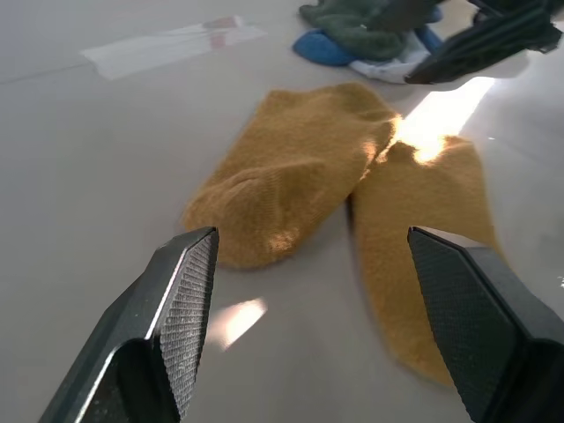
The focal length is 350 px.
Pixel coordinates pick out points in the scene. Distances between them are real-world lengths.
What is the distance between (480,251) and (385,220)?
95mm

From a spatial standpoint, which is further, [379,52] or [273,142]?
[379,52]

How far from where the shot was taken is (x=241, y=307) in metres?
0.138

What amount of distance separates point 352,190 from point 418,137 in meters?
0.093

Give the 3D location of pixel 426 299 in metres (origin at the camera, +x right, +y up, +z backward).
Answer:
(0.040, -0.024, -0.096)

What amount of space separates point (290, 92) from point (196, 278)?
0.198 metres

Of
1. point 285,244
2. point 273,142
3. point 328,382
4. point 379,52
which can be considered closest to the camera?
point 328,382

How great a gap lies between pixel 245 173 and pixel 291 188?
26 millimetres

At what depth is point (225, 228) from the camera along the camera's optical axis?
0.492 feet

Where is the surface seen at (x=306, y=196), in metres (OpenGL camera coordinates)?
(0.011, 0.008, -0.164)

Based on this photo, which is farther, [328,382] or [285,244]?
[285,244]

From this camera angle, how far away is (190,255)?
0.081 meters

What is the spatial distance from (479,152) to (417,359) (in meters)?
0.170

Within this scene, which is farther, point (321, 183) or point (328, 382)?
point (321, 183)

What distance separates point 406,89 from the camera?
0.295 meters

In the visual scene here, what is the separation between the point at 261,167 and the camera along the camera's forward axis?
0.610 ft

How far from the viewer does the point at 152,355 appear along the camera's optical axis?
0.060m

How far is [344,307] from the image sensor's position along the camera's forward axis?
14.3 centimetres

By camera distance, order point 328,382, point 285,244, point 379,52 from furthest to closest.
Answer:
point 379,52 → point 285,244 → point 328,382

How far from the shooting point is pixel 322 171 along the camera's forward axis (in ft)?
0.562

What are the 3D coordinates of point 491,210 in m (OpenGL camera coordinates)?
(0.120, 0.002, -0.199)

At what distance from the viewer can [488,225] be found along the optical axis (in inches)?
6.87
